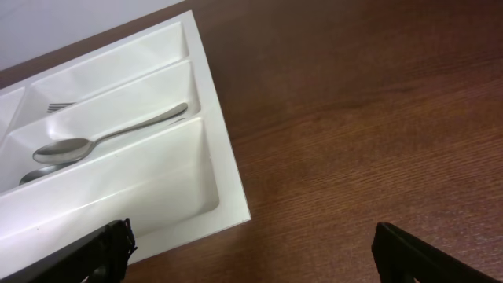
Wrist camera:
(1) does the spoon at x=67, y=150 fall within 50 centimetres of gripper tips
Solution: yep
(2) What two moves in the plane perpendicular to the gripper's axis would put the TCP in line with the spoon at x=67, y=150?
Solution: 22.3 centimetres left, 6.8 centimetres down
